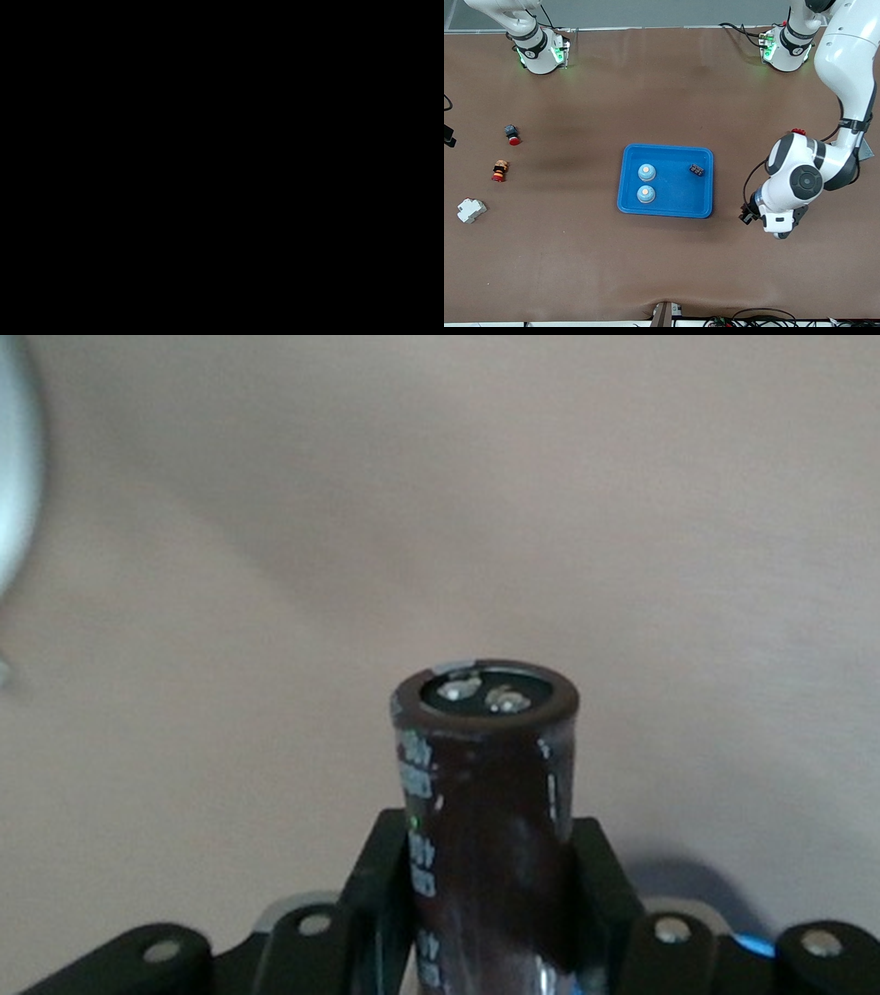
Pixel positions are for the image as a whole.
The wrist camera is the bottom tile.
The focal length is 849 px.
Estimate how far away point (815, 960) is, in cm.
10.7
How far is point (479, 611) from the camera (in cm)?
26.2
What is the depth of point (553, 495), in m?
0.255
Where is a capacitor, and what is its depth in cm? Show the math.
Location: (483, 877)
Edge pixels: (409, 868), (575, 868)
Size in the image = 575 - 409 = 166 px
Physical size ≈ 2.7 cm
Distance = focal length × physical size / size in the image = 849 × 2.7 / 166 = 13.8 cm
